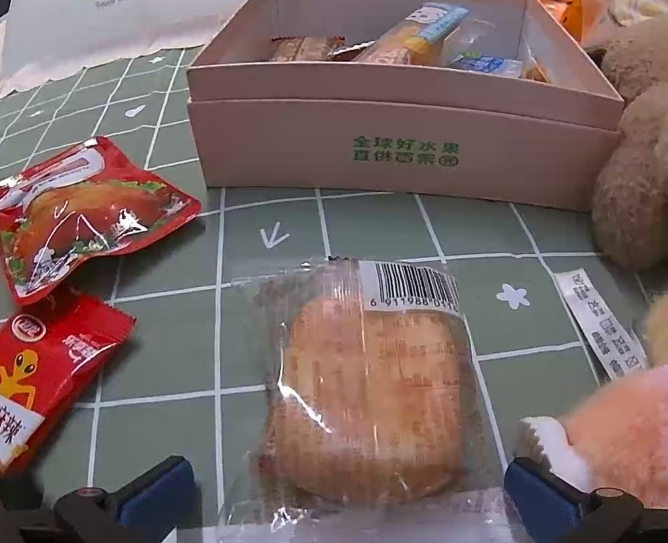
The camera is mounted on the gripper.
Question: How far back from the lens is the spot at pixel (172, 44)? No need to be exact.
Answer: It's 41 centimetres away.

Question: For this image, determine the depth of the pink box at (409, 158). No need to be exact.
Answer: It's roughly 23 centimetres from the lens.

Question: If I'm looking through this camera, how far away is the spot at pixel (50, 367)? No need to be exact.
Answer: The spot at pixel (50, 367) sits about 17 centimetres away.

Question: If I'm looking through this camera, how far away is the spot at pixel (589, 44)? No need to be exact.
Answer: Around 27 centimetres.

